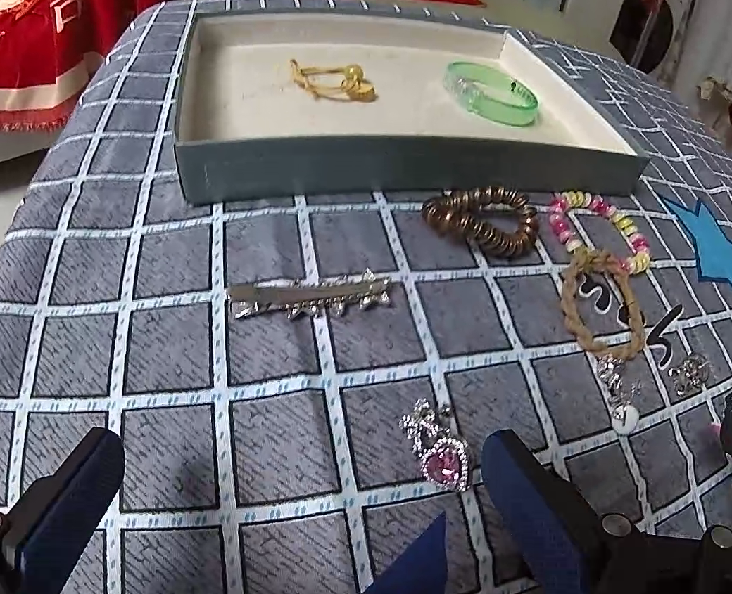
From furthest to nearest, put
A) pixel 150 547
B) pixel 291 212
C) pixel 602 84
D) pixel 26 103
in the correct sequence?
pixel 26 103
pixel 602 84
pixel 291 212
pixel 150 547

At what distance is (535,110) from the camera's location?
0.934ft

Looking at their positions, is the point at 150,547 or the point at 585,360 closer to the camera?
the point at 150,547

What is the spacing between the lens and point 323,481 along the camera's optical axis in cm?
12.8

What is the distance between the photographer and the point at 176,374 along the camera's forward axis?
0.142 meters

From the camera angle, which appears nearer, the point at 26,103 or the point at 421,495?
the point at 421,495

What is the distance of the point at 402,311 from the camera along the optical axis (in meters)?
0.173

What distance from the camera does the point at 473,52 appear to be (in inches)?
14.31

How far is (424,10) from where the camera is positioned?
1.478ft

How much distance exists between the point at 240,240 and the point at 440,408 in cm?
10.9

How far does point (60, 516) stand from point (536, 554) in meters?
0.100

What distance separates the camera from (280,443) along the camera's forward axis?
0.440 feet

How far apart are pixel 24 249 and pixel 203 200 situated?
0.091 meters

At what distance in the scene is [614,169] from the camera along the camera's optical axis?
0.785 feet

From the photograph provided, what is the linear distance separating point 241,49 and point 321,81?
91 millimetres

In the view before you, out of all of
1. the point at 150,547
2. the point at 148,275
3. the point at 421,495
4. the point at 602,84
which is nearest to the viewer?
the point at 150,547

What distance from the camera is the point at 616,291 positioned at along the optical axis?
20.5cm

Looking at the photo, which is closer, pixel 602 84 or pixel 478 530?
pixel 478 530

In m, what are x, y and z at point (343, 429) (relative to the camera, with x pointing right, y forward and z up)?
(-0.007, 0.140, -0.044)

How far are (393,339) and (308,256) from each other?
0.169 ft

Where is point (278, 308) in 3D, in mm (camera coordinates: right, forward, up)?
(-33, 164, -4)

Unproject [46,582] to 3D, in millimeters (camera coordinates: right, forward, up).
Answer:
(-59, 52, -55)

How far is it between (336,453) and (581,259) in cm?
15.0
